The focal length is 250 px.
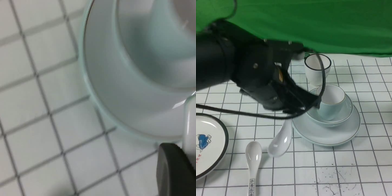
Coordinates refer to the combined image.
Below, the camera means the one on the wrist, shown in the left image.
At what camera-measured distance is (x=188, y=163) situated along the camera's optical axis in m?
0.10

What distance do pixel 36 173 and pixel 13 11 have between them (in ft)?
0.52

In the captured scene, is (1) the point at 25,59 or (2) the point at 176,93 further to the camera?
(2) the point at 176,93

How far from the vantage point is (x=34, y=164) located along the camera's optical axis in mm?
242

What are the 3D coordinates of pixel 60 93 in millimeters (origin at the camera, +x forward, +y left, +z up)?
(250, 38, 4)

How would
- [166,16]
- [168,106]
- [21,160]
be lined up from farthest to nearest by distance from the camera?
1. [168,106]
2. [21,160]
3. [166,16]

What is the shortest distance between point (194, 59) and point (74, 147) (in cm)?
16.0

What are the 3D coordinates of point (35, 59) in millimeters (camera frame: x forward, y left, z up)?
(245, 62, 39)

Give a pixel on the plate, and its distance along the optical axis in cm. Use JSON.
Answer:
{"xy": [100, 89], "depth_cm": 25.6}

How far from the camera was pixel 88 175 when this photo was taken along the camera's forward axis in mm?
251

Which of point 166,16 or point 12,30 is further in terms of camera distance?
point 12,30

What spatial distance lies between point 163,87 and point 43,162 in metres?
0.15

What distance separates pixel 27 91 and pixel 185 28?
6.10 inches

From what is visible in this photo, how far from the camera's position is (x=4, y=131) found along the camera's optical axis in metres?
0.24

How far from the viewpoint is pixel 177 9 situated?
20.4 cm

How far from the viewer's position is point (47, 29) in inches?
9.72

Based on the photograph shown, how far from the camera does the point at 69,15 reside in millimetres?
251

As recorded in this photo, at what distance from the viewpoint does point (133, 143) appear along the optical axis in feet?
0.86
